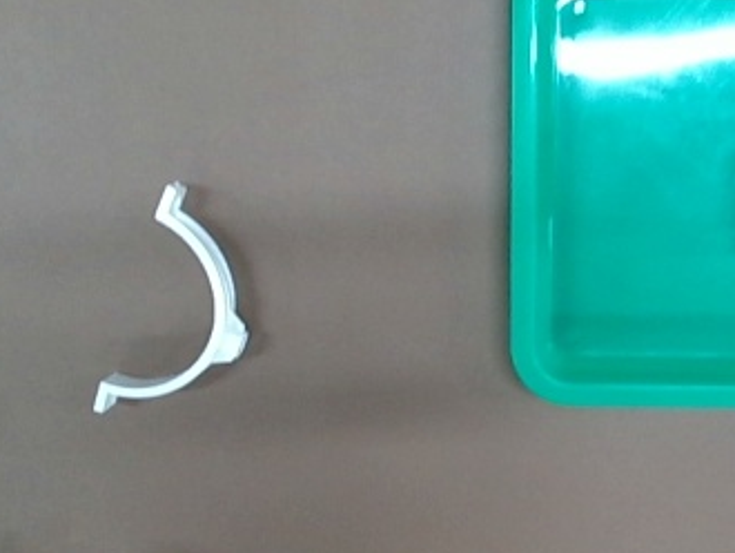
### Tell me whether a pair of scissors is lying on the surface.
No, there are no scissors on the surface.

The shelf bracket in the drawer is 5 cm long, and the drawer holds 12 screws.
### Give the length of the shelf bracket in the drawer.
5 cm

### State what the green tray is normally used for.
Holding or carrying items

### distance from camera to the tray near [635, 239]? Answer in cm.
50.4 cm.

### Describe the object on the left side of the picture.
It is a curved white piece, shaped like a half ring with bent ends.

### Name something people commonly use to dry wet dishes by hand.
A tea towel

